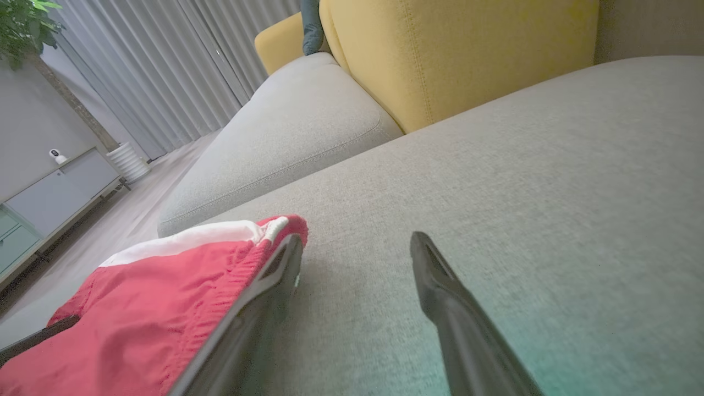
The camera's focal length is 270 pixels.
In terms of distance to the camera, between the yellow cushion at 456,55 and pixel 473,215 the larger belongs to the yellow cushion at 456,55.
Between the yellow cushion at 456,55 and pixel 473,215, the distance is 1.1 feet.
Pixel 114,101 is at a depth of 10.4 feet.
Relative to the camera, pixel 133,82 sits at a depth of 10.2 feet.
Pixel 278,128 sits 2.0 feet from the camera.
